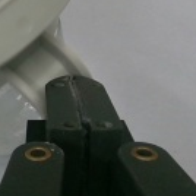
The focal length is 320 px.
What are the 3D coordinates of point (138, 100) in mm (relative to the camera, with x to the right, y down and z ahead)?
(23, 1, 195)

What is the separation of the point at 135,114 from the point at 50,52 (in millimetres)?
91

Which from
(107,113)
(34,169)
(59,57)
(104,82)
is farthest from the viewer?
(104,82)

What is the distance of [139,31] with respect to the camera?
0.716 ft

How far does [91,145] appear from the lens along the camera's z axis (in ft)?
0.264

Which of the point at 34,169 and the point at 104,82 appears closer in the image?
the point at 34,169

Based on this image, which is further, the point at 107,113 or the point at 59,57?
the point at 59,57

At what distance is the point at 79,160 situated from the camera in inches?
3.16

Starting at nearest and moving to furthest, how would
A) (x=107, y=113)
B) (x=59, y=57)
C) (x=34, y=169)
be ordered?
1. (x=34, y=169)
2. (x=107, y=113)
3. (x=59, y=57)

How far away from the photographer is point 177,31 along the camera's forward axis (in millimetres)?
217

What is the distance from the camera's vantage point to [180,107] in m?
0.192

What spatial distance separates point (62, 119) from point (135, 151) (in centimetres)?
2.0

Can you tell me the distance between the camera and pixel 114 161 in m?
0.076

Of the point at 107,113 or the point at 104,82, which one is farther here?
the point at 104,82

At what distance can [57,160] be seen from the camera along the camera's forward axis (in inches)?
2.78

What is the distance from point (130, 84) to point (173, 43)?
0.040 m

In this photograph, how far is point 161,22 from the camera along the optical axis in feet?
0.724

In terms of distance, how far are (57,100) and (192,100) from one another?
0.121 metres

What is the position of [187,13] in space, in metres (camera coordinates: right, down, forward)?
(0.059, -0.056, 0.223)

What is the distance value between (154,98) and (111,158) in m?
0.121

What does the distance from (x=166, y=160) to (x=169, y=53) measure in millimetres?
144

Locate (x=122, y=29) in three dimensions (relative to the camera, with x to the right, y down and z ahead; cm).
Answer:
(1.5, -4.6, 22.0)

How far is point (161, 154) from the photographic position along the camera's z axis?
77 millimetres
